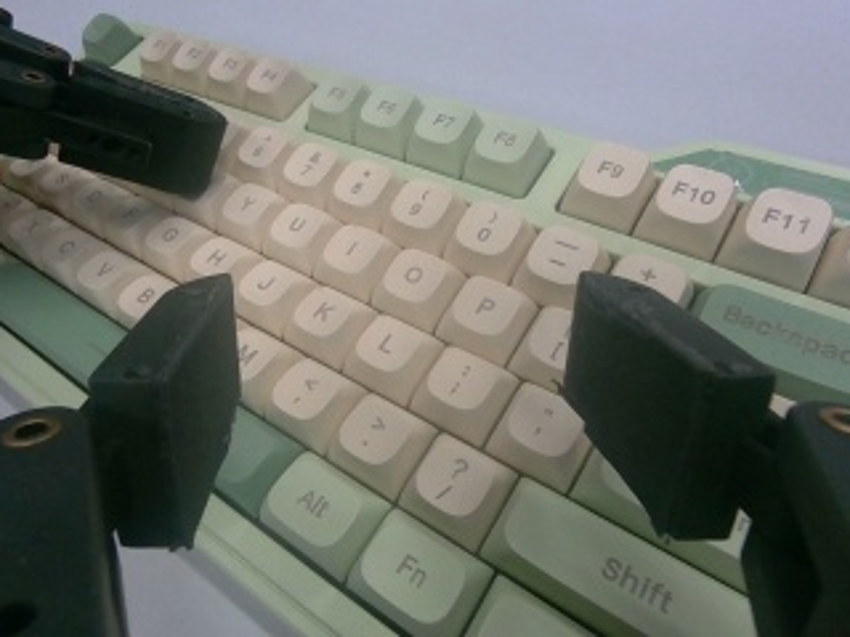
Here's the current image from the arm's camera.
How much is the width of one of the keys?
~0.017 meters
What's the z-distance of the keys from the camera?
~0.124 meters
